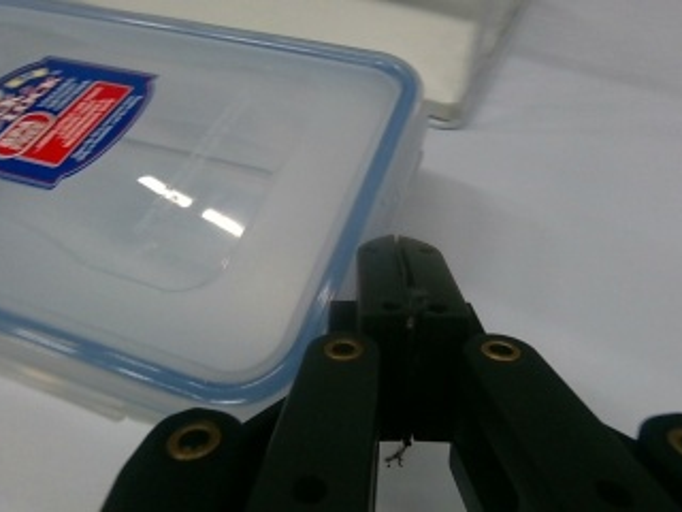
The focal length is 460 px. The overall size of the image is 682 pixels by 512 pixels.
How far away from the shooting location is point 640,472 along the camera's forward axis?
4.8cm

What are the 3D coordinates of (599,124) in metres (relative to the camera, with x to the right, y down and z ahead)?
(0.128, -0.065, 0.225)

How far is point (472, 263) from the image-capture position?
0.594ft

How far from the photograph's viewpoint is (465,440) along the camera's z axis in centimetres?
7.1

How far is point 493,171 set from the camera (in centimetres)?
20.9

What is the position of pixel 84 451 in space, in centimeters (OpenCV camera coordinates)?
(-7.9, 6.0, 14.4)

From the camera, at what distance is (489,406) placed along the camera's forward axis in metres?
0.061

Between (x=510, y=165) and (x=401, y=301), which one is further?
(x=510, y=165)

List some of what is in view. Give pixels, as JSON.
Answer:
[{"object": "lid", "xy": [131, 201]}]

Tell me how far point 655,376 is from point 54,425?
0.197m

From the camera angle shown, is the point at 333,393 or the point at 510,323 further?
the point at 510,323

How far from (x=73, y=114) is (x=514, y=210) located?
178mm

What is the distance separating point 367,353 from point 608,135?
0.683 feet

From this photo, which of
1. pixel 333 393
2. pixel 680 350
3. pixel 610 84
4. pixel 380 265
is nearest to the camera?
pixel 333 393

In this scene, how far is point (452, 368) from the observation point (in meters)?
0.077

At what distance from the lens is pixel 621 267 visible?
0.580ft

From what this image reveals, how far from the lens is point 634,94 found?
0.237m

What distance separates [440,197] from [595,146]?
83 millimetres
